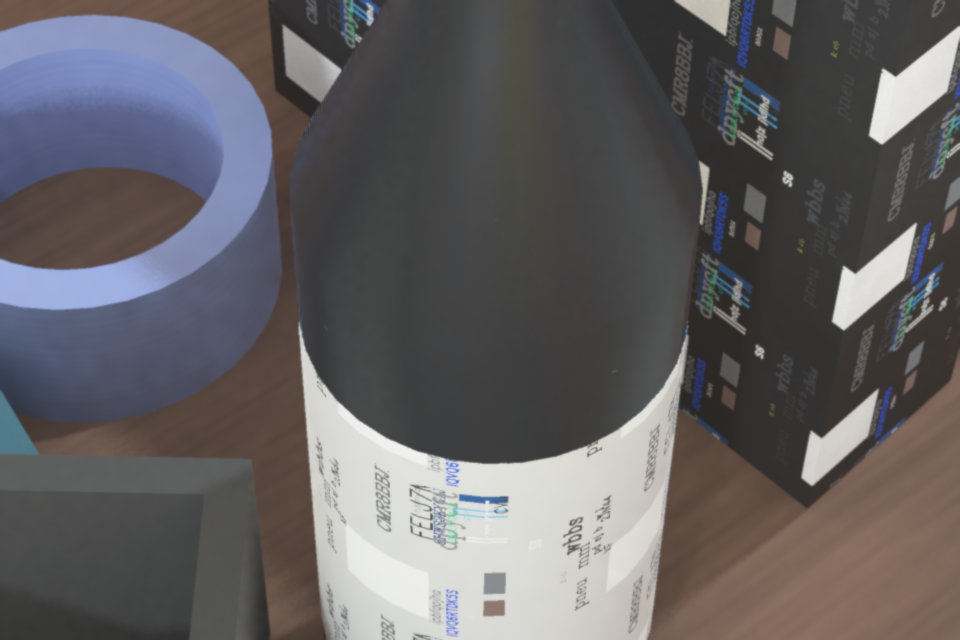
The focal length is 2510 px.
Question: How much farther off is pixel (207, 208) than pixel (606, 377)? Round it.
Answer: 18 centimeters.

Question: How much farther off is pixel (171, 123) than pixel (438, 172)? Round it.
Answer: 26 centimeters.

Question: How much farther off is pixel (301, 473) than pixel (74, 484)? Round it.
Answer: 9 centimeters.

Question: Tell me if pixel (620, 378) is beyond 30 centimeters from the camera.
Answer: Yes.

